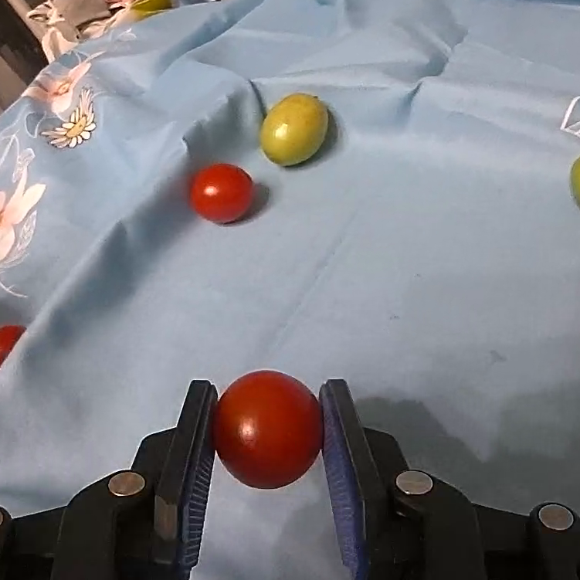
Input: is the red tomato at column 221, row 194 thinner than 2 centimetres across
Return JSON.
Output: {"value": false}
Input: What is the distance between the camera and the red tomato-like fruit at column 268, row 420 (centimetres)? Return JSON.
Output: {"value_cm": 10.7}
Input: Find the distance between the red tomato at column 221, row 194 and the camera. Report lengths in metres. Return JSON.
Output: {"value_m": 0.234}
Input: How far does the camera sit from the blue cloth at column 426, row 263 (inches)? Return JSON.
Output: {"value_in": 7.8}
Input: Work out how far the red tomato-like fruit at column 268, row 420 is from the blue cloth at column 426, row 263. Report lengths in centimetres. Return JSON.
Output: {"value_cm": 12.1}
